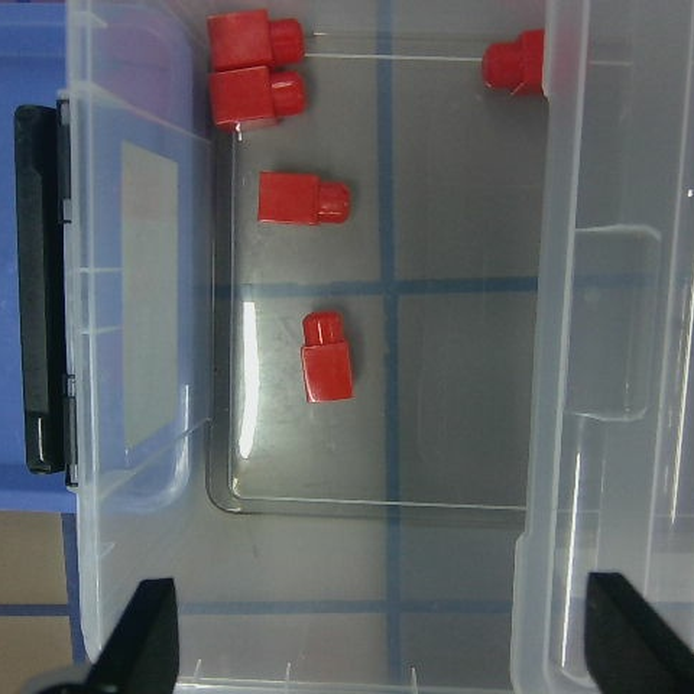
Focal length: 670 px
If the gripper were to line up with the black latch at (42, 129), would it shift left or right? Left.
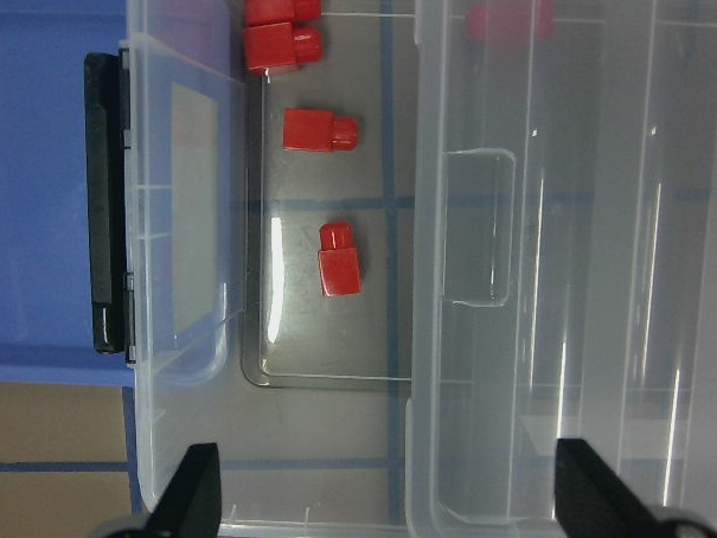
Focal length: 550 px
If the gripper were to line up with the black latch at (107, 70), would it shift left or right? Left.
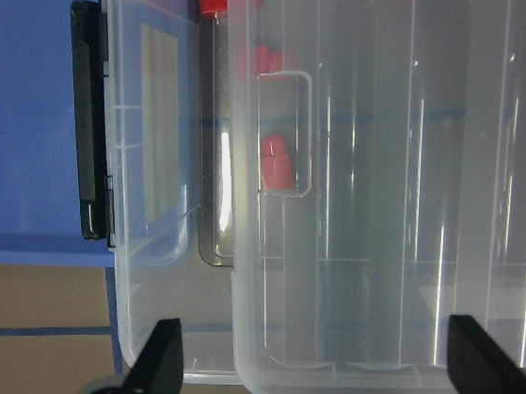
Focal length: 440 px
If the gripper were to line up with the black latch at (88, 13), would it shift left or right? Left.
